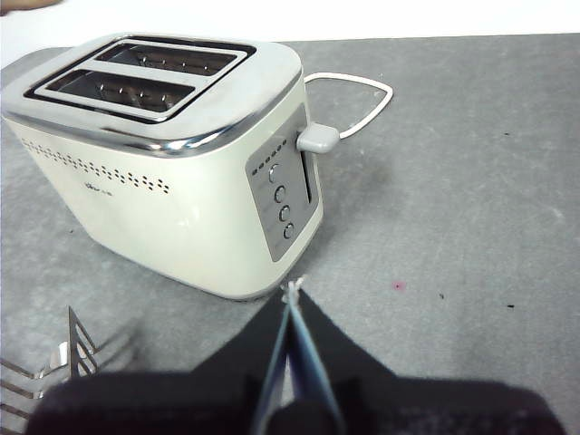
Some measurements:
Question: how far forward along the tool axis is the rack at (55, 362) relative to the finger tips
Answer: ~16.8 cm.

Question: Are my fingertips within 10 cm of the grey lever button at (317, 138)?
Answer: No.

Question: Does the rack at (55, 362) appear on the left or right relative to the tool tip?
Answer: Left.

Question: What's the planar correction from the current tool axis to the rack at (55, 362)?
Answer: 20.7 cm to the left; 17.2 cm down.

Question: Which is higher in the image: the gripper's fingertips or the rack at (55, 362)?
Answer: The gripper's fingertips.

